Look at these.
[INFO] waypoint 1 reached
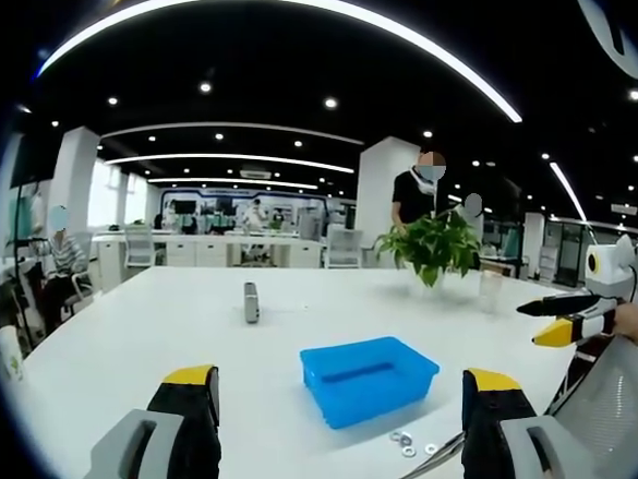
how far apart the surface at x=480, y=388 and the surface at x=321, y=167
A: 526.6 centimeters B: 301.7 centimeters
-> A
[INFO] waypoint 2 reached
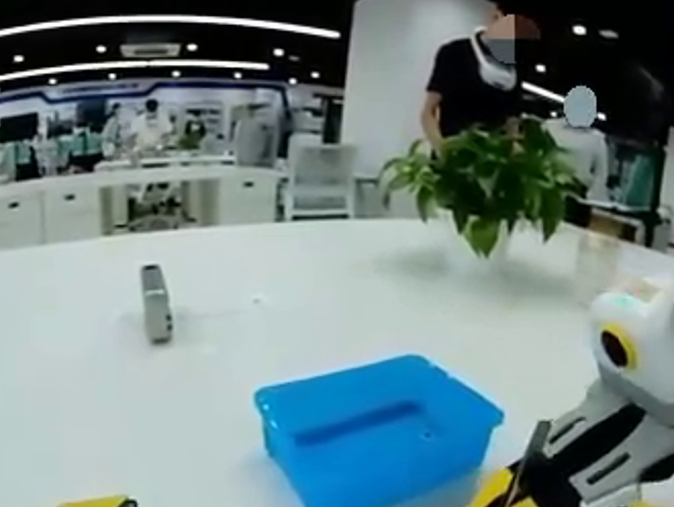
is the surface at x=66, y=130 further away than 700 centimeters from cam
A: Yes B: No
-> B
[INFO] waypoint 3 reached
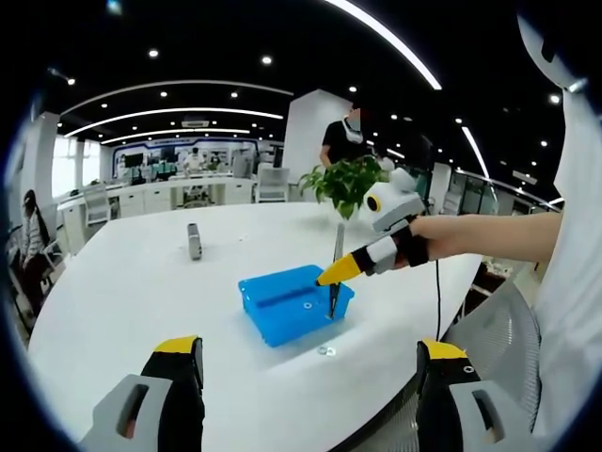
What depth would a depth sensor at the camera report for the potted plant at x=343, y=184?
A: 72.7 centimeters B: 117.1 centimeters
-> A
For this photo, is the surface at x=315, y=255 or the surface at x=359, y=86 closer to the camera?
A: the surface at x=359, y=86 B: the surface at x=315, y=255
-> B
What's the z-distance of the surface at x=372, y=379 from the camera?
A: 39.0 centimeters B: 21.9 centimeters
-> B
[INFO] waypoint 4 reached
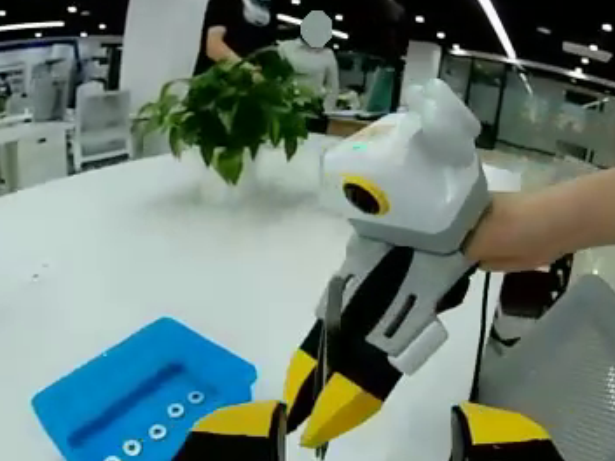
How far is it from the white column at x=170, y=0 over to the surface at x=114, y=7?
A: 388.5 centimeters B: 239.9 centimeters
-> B
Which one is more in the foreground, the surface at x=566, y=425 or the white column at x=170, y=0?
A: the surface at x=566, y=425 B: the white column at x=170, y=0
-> A
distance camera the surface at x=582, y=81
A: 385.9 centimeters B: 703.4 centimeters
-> A
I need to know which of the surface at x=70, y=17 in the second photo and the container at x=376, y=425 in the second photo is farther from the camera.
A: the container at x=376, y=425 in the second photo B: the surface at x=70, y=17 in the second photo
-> B
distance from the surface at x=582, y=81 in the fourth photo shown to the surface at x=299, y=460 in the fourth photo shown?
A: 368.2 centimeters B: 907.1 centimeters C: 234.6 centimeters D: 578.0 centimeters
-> D
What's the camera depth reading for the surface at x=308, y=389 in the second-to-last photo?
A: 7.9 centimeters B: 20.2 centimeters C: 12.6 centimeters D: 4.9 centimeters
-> B
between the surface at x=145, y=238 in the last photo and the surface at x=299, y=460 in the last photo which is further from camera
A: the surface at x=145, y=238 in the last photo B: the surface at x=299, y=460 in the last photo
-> A
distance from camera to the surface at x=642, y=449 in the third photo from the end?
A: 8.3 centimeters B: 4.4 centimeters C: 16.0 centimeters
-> C
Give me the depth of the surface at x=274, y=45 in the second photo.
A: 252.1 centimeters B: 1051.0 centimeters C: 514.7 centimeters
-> C
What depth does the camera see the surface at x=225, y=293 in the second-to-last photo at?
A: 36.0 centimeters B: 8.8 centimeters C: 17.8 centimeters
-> A
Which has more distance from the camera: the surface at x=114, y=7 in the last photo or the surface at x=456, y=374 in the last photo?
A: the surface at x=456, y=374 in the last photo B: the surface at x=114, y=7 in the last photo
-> B
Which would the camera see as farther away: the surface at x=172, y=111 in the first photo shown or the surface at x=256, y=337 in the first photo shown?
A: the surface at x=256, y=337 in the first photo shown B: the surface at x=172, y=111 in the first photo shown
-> B
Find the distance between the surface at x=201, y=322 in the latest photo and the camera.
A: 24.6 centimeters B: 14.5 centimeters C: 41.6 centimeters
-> C
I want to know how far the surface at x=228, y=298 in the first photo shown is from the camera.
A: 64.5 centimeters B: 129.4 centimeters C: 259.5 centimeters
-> A
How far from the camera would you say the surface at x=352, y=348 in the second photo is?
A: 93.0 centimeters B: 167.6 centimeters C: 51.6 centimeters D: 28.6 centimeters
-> C
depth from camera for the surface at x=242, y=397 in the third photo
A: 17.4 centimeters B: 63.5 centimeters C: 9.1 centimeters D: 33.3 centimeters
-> A
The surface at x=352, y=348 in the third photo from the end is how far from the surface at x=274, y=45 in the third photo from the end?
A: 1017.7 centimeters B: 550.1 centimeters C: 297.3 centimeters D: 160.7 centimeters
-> B
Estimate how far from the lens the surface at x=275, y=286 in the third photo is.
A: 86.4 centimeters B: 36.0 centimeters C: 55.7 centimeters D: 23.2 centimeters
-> B
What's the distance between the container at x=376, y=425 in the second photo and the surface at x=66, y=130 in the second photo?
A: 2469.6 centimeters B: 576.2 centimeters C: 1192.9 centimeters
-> B
